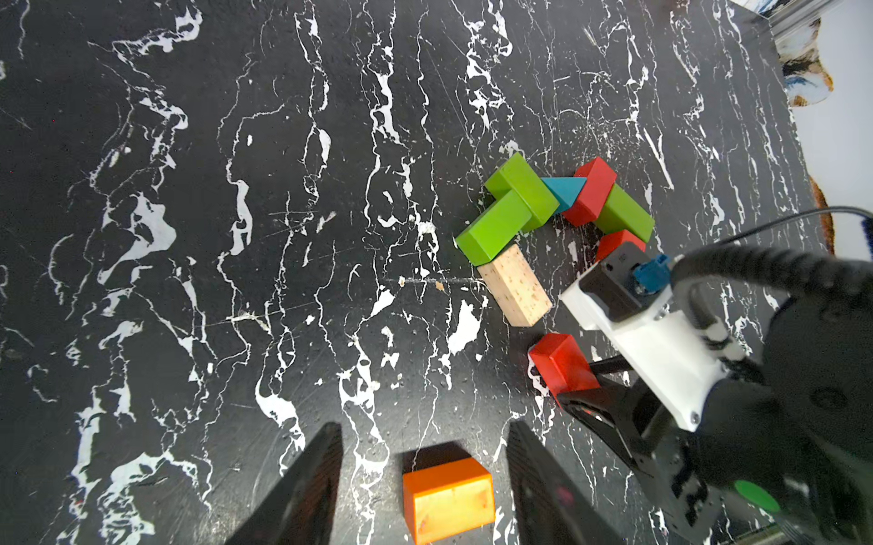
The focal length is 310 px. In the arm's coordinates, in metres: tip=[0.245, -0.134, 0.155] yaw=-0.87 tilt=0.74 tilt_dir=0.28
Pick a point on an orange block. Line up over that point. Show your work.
Orange block: at (450, 491)
Spot straight below the gripper: (360, 379)
Error right in the picture ≈ 0.058 m
Error up in the picture ≈ -0.066 m
Picture right, in the arm's axes = (cos(yaw), sin(yaw)) = (cos(-0.87), sin(-0.87)) = (0.645, -0.764)
Picture up, in the arm's axes = (-sin(yaw), cos(yaw)) = (0.764, 0.645)
Move = error right × picture right + error up × picture up = 0.058 × (0.645, -0.764) + (-0.066) × (0.764, 0.645) = (-0.013, -0.087) m
Goal = tip + move = (0.245, -0.134) + (-0.013, -0.087) = (0.232, -0.221) m
Length of the move = √((-0.013)² + (-0.087)²) = 0.088 m
Already lined up (within 0.02 m)? 0.088 ≥ 0.02, so no
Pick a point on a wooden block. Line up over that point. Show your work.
Wooden block: at (507, 275)
Spot straight below the gripper: (360, 379)
Error right in the picture ≈ 0.111 m
Error up in the picture ≈ 0.074 m
Picture right, in the arm's axes = (cos(yaw), sin(yaw)) = (cos(-0.87), sin(-0.87)) = (0.645, -0.764)
Picture up, in the arm's axes = (-sin(yaw), cos(yaw)) = (0.764, 0.645)
Move = error right × picture right + error up × picture up = 0.111 × (0.645, -0.764) + 0.074 × (0.764, 0.645) = (0.128, -0.037) m
Goal = tip + move = (0.245, -0.134) + (0.128, -0.037) = (0.373, -0.171) m
Length of the move = √(0.128² + (-0.037)²) = 0.133 m
Already lined up (within 0.02 m)? 0.133 ≥ 0.02, so no
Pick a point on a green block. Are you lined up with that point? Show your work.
Green block: at (516, 178)
Spot straight below the gripper: (360, 379)
Error right in the picture ≈ 0.124 m
Error up in the picture ≈ 0.153 m
Picture right, in the arm's axes = (cos(yaw), sin(yaw)) = (cos(-0.87), sin(-0.87)) = (0.645, -0.764)
Picture up, in the arm's axes = (-sin(yaw), cos(yaw)) = (0.764, 0.645)
Move = error right × picture right + error up × picture up = 0.124 × (0.645, -0.764) + 0.153 × (0.764, 0.645) = (0.197, 0.004) m
Goal = tip + move = (0.245, -0.134) + (0.197, 0.004) = (0.442, -0.130) m
Length of the move = √(0.197² + 0.004²) = 0.197 m
Lined up (within 0.02 m)? 0.197 ≥ 0.02, so no
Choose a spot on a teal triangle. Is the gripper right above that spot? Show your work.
Teal triangle: at (565, 188)
Spot straight below the gripper: (360, 379)
Error right in the picture ≈ 0.175 m
Error up in the picture ≈ 0.152 m
Picture right, in the arm's axes = (cos(yaw), sin(yaw)) = (cos(-0.87), sin(-0.87)) = (0.645, -0.764)
Picture up, in the arm's axes = (-sin(yaw), cos(yaw)) = (0.764, 0.645)
Move = error right × picture right + error up × picture up = 0.175 × (0.645, -0.764) + 0.152 × (0.764, 0.645) = (0.229, -0.036) m
Goal = tip + move = (0.245, -0.134) + (0.229, -0.036) = (0.474, -0.170) m
Length of the move = √(0.229² + (-0.036)²) = 0.232 m
Lined up (within 0.02 m)? 0.232 ≥ 0.02, so no
